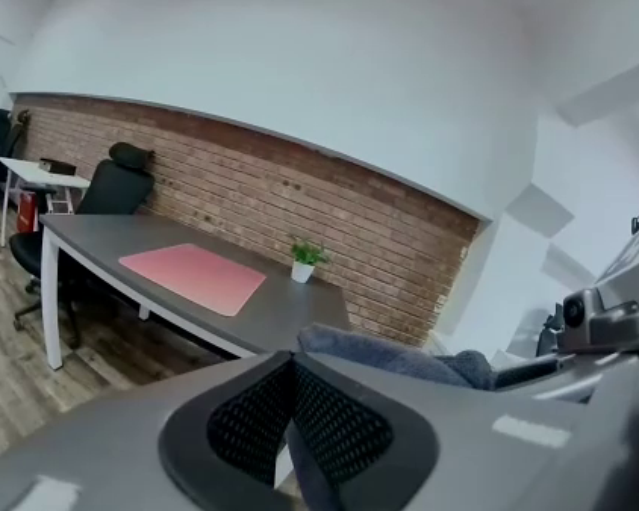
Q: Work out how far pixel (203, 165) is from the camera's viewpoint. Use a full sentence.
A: From where the picture was taken, pixel (203, 165) is about 1.22 meters away.
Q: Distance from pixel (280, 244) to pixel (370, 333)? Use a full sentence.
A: Measured in 3D, the distance from pixel (370, 333) to pixel (280, 244) is 0.76 meters.
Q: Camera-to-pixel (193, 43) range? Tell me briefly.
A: The camera is separated from pixel (193, 43) by 0.97 meters.
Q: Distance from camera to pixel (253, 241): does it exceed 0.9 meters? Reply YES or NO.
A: YES
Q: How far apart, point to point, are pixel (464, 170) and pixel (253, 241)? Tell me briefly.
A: The straight-line distance between pixel (464, 170) and pixel (253, 241) is 1.23 meters.
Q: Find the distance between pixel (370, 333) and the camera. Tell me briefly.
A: By my estimate, pixel (370, 333) is 1.34 meters from the camera.
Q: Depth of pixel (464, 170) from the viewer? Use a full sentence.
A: From where the picture was taken, pixel (464, 170) is about 1.08 meters away.
